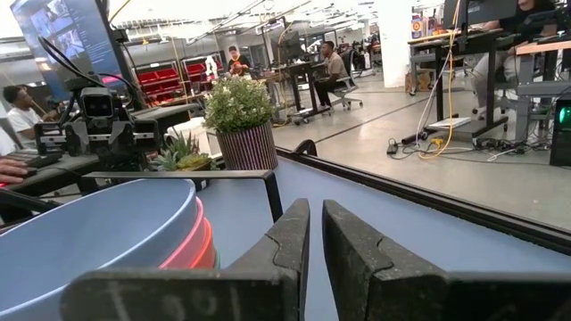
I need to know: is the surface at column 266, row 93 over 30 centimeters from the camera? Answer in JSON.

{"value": true}

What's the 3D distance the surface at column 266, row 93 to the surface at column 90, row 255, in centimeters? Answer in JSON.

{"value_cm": 50.8}

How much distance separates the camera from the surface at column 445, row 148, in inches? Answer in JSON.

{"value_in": 112.0}

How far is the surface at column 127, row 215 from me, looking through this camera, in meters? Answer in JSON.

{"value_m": 0.245}

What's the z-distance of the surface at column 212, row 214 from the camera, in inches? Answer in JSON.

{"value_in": 21.7}

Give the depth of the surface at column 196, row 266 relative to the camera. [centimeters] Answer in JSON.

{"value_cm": 17.2}

